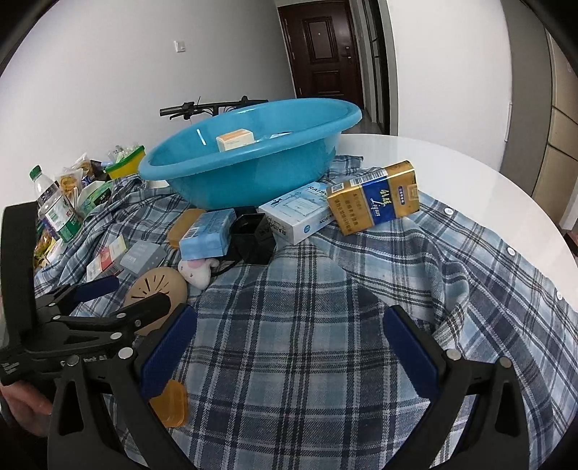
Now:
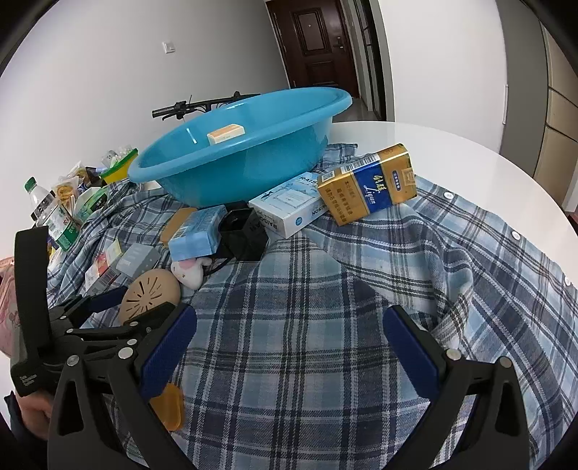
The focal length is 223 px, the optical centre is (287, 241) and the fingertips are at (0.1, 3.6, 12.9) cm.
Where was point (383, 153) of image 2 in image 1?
[391, 169]
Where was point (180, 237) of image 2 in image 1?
[192, 237]
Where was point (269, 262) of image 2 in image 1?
[277, 266]
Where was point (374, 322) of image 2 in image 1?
[376, 326]
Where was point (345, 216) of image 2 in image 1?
[351, 226]
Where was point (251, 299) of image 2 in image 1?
[260, 301]
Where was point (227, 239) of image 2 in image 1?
[236, 241]
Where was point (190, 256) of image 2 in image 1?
[201, 256]
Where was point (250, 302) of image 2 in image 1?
[259, 304]
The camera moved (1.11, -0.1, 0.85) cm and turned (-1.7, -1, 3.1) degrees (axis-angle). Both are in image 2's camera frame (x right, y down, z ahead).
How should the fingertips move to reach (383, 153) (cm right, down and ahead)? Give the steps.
Match in image 1: (391, 169)
Lens distortion: large, but it has little effect on this depth
Corrected for the turn = (391, 169) rotated by (1.7, 1, -3.1) degrees = (393, 155)
Parallax in x = 393 - 383 = 10 px
Pixels from centre = 393 - 287 = 106 px
Depth = (focal length · move right - pixels from centre · move ahead) / parallax = (223 · 1.11 - 106 · 0.85) / 10 = (247.53 - 90.1) / 10 = 157.43 / 10 = 15.7 cm
Right of the camera ≈ 7.8 cm
Down from the camera ≈ -7.1 cm
Offset = (right, down, depth) - fingertips = (7.8, -7.1, 15.7) - (0.1, 3.6, 12.9) = (7.7, -10.7, 2.8) cm
If I closed now, would that point be between the fingertips? no
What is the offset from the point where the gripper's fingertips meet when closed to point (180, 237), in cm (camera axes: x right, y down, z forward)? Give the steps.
Match in image 1: (192, 237)
Lens distortion: too large to triangulate
Estimated depth ≈ 17.6 cm
Right of the camera ≈ -9.2 cm
Down from the camera ≈ -0.3 cm
Offset = (right, down, depth) - fingertips = (-9.2, -0.3, 17.6) - (0.1, 3.6, 12.9) = (-9.3, -3.9, 4.7) cm
If I closed now, would that point be between the fingertips? no
